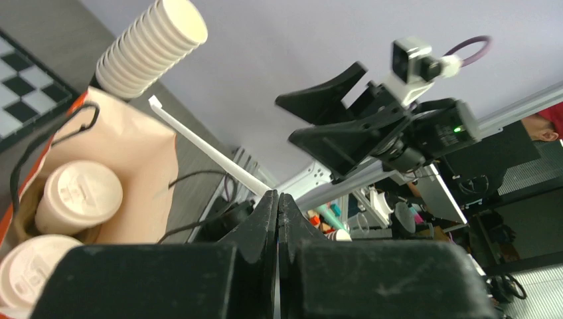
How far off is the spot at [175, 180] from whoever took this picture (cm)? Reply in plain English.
I'd say 33.3 cm.
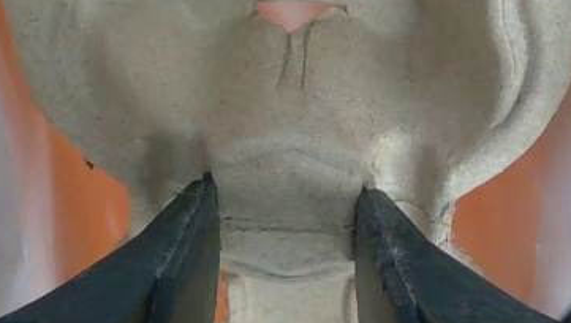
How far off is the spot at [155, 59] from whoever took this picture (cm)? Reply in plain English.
I'd say 13.9 cm.
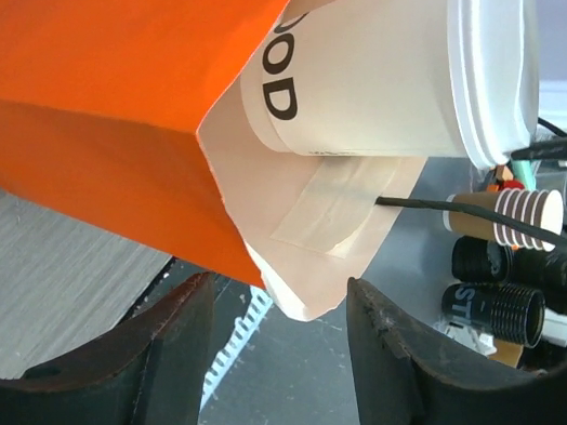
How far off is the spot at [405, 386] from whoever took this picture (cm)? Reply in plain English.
I'd say 7.4 cm.
